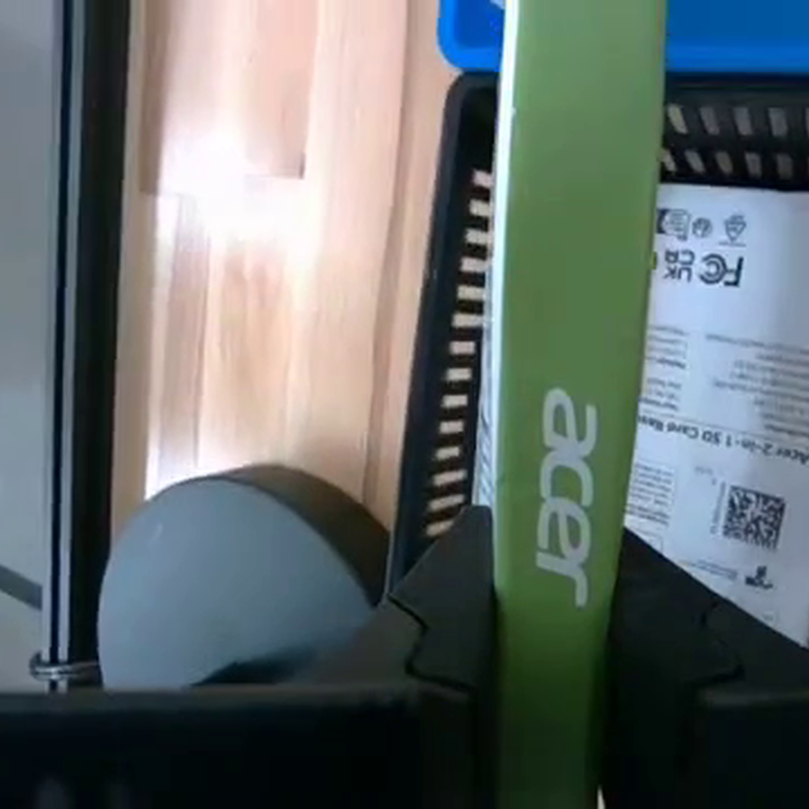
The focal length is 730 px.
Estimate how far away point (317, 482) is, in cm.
25.1
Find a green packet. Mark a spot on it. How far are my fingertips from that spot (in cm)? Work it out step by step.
Where the fingertips would meet: at (531, 541), depth ≈ 11.0 cm
Green packet: at (580, 91), depth ≈ 6.5 cm
Forward = object depth - fingertip depth = 6.5 - 11.0 = -4.5 cm
Right of the fingertips ≈ 0.0 cm
Down from the fingertips ≈ -4.8 cm
Total distance = sqrt(forward^2 + right^2 + down^2) = sqrt((-4.5)^2 + 0.0^2 + (-4.8)^2) = 6.6 cm
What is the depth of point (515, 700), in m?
0.074
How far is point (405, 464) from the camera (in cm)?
18.2
